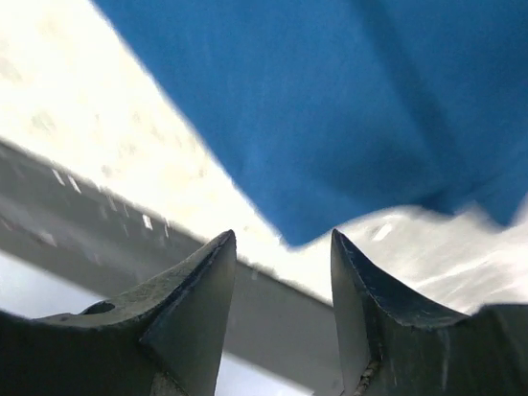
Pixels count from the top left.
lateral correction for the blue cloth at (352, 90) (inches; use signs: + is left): -1
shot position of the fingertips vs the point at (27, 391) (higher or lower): higher
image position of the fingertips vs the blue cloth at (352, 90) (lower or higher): lower
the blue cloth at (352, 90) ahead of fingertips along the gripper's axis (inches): 2
